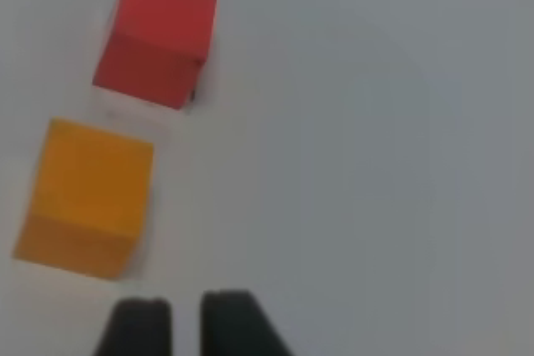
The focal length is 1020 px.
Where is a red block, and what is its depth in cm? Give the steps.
Position in the image: (157, 54)
Edges: (112, 22), (209, 51)
Span in the image = √((209 − 112)² + (51 − 22)²) = 101 px
Real span ≈ 4.0 cm
Depth = focal length × real span ÷ span in the image = 1020 × 4.0 ÷ 101 = 40.4 cm
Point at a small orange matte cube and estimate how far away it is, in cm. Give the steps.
Position in the image: (93, 182)
Edges: (70, 269), (109, 132)
Span in the image = √((109 − 70)² + (269 − 132)²) = 142 px
Real span ≈ 5.2 cm
Depth = focal length × real span ÷ span in the image = 1020 × 5.2 ÷ 142 = 37.4 cm
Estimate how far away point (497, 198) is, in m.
0.45
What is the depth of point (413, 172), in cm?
45.0
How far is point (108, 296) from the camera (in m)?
0.38
